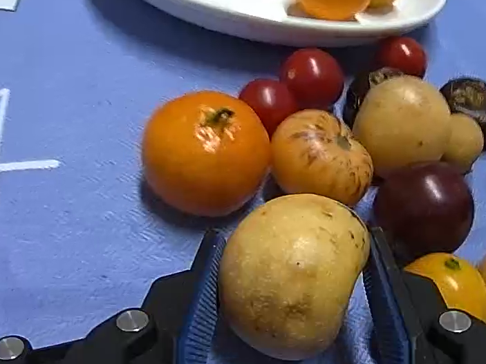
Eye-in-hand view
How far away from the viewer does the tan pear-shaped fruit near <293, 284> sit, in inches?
3.7 in
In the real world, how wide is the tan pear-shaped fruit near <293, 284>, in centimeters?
3.4 cm
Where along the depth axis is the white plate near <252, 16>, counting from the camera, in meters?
0.191 m
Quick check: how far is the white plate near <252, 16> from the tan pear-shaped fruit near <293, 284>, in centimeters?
13.4 cm
